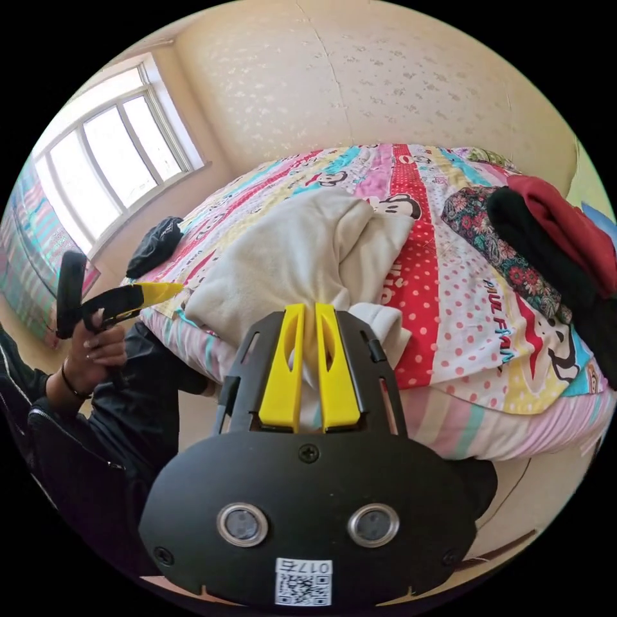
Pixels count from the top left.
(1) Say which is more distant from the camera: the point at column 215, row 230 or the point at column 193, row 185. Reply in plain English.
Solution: For the point at column 215, row 230 versus the point at column 193, row 185, the deeper object is the point at column 193, row 185.
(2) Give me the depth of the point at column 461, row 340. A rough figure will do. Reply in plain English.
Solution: The distance between the lens and the point at column 461, row 340 is 6 inches.
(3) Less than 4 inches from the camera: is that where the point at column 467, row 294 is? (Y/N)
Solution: N
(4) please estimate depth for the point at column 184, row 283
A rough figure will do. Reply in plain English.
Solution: From the lens, the point at column 184, row 283 is about 15 inches away.
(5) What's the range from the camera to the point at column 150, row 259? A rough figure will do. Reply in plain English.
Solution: The z-distance from the camera to the point at column 150, row 259 is 21 inches.
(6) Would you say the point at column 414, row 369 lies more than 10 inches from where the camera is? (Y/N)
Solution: N
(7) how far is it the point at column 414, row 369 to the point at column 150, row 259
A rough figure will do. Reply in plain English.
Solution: The segment joining the point at column 414, row 369 and the point at column 150, row 259 has a length of 34 inches.
